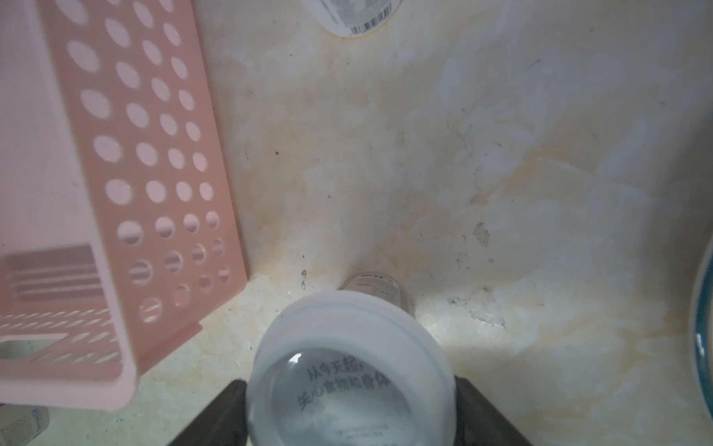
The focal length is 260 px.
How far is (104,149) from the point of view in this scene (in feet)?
0.297

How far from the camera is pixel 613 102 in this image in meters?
0.117

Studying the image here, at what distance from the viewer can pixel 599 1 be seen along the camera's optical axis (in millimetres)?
114

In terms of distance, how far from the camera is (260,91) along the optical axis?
0.486 feet

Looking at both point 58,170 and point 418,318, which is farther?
point 58,170

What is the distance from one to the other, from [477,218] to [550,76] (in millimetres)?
65

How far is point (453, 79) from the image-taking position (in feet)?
0.421

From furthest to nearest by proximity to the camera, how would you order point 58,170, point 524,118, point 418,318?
point 58,170, point 418,318, point 524,118

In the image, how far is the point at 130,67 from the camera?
0.345 feet

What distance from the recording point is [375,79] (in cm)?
13.5

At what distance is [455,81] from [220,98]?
0.424 ft

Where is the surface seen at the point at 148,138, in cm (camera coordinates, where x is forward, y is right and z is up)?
(10.8, -8.7, 3.3)

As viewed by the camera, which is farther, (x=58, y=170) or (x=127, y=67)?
(x=58, y=170)

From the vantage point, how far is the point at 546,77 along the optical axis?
12.1 centimetres

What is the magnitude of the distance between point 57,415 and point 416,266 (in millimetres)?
366

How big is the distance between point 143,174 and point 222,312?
103 mm

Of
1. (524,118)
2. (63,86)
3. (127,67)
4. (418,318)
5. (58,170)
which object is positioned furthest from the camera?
(58,170)

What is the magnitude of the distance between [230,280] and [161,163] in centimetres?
6.6

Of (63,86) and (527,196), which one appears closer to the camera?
(63,86)

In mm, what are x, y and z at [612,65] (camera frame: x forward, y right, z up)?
(115, 108, 62)

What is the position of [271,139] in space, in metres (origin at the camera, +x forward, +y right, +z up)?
(0.151, -0.049, 0.044)

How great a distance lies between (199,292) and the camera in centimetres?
12.3

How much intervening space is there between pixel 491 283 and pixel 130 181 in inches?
6.57
